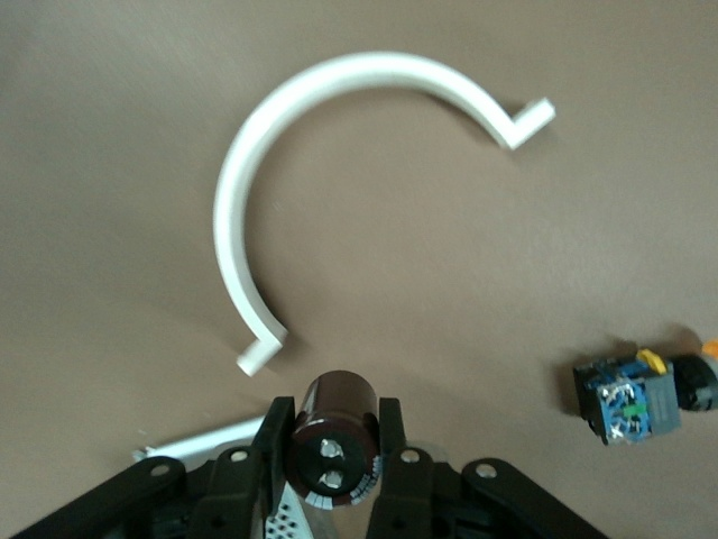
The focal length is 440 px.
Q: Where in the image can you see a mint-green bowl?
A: Mint-green bowl not found.
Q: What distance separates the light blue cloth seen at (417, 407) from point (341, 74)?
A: No light blue cloth visible.
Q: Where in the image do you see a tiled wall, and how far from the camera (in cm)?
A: No tiled wall visible.
